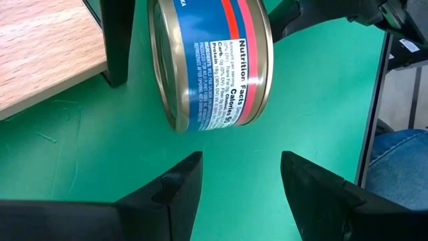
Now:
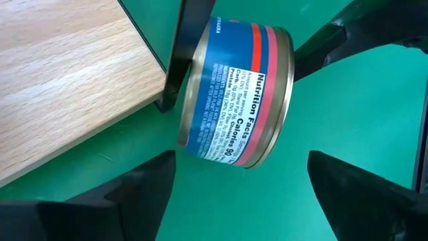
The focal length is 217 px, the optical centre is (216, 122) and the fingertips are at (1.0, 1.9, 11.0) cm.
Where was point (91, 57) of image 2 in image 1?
[12, 13]
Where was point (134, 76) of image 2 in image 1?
[71, 42]
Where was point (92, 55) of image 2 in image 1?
[14, 11]
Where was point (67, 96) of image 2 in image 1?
out of view
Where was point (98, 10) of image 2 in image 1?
out of view
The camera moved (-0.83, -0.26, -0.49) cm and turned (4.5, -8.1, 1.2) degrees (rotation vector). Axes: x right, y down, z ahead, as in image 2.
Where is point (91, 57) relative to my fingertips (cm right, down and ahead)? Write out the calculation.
In image 1: (12, 13)
Lens distortion: small
Without the rotation = (12, 13) rotated by (-4.5, 8.1, -1.2) degrees = (67, 47)
Disparity in x = 67 - 91 = -24 px
Pixels from centre = 67 - 216 = -149 px
Depth = (focal length * move right - pixels from centre * move ahead) / disparity = (217 * (-0.83) - (-149) * (-0.49)) / (-24) = (-180.11 - 73.01) / (-24) = -253.12 / (-24) = 10.5 cm
Right of the camera = (x - centre x) * depth / focal length = (91 - 216) * 10.5 / 217 = -6.0 cm
Down from the camera = (y - centre y) * depth / focal length = (57 - 122) * 10.5 / 217 = -3.1 cm
Offset = (right, down, depth) - fingertips = (-6.0, -3.1, 10.5) - (1.0, 1.9, 11.0) = (-7.0, -5.0, -0.5) cm
Between the fingers? no
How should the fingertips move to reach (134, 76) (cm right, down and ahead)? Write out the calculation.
In image 1: (71, 42)
Lens distortion: small
Without the rotation = (71, 42) rotated by (-4.5, 8.1, -1.2) degrees = (113, 69)
Disparity in x = 113 - 134 = -21 px
Pixels from centre = 113 - 216 = -103 px
Depth = (focal length * move right - pixels from centre * move ahead) / disparity = (217 * (-0.83) - (-103) * (-0.49)) / (-21) = (-180.11 - 50.47) / (-21) = -230.58 / (-21) = 11.0 cm
Right of the camera = (x - centre x) * depth / focal length = (134 - 216) * 11.0 / 217 = -4.2 cm
Down from the camera = (y - centre y) * depth / focal length = (76 - 122) * 11.0 / 217 = -2.3 cm
Offset = (right, down, depth) - fingertips = (-4.2, -2.3, 11.0) - (1.0, 1.9, 11.0) = (-5.2, -4.2, 0.0) cm
Between the fingers? no
